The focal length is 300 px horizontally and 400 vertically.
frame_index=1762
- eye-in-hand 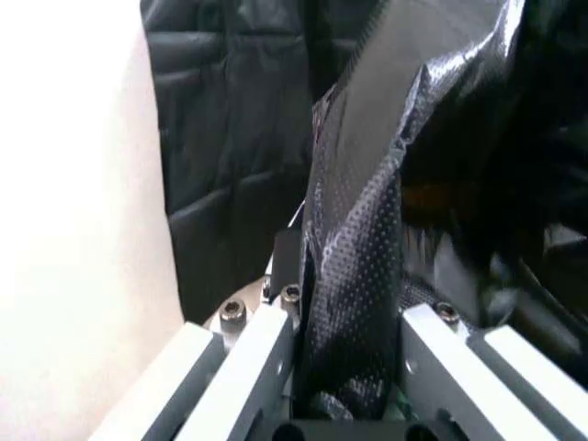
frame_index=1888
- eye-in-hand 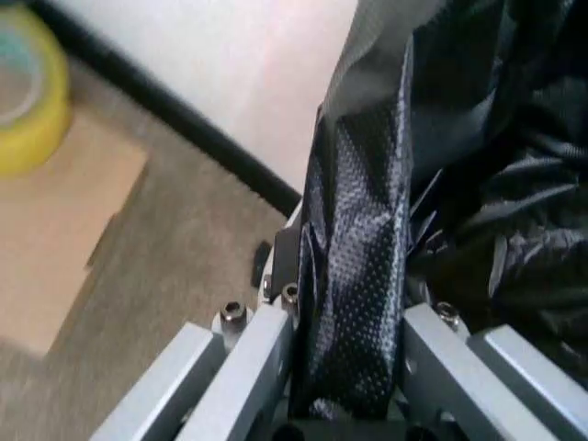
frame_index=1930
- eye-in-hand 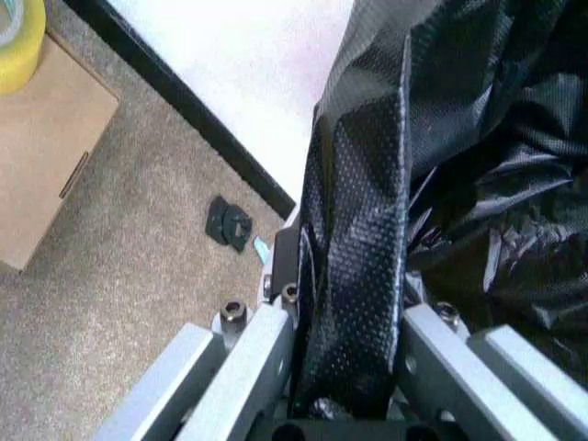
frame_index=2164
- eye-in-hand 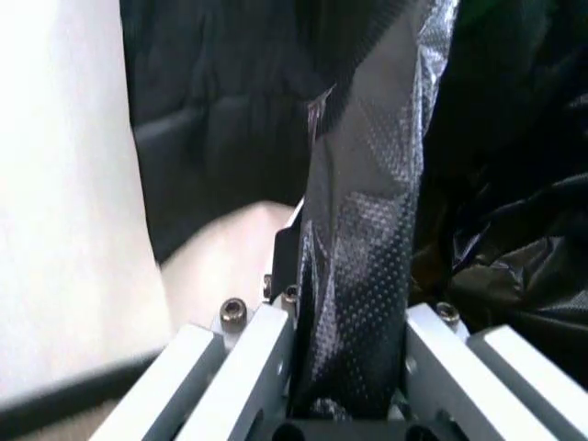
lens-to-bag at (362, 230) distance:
8 cm
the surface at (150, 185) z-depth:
28 cm
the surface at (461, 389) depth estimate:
6 cm
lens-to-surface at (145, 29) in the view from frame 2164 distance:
24 cm
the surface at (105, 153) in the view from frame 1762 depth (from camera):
31 cm
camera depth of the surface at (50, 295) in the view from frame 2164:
33 cm
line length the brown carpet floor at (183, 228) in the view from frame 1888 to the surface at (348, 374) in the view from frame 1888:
37 cm
